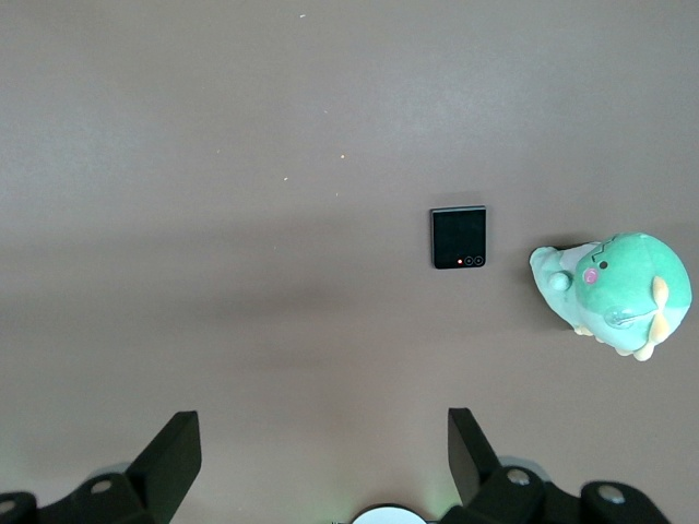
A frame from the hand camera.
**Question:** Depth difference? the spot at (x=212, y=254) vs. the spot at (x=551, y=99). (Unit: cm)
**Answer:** 8 cm behind.

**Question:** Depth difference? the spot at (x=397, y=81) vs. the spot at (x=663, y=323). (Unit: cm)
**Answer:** 12 cm behind.

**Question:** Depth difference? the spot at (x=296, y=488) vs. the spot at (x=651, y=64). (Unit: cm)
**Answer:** 20 cm behind.

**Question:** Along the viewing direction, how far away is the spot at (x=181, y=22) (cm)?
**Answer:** Its depth is about 53 cm.

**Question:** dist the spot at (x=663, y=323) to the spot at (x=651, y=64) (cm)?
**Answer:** Roughly 32 cm in a straight line.

